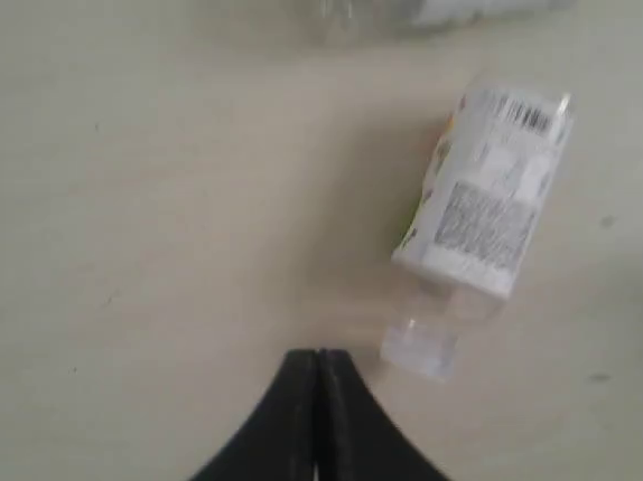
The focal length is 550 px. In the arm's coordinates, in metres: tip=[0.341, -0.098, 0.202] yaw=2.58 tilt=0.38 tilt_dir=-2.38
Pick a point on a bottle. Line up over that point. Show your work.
Bottle: pixel (500, 150)
Spot straight below the gripper: (284, 298)
Gap right in the image ≈ 0.110 m
Gap up in the image ≈ 0.082 m
Image right, in the arm's axes = (cos(yaw), sin(yaw)) = (cos(2.58), sin(2.58)) = (-0.846, 0.533)
Image up, in the arm's axes = (-sin(yaw), cos(yaw)) = (-0.533, -0.846)
Move = gap right × image right + gap up × image up = 0.110 × (-0.846, 0.533) + 0.082 × (-0.533, -0.846) = (-0.137, -0.011) m
New position = tip + move = (0.341, -0.098) + (-0.137, -0.011) = (0.204, -0.109) m
Length of the move = √((-0.137)² + (-0.011)²) = 0.137 m
Lined up already (within 0.02 m)? 0.137 ≥ 0.02, so no
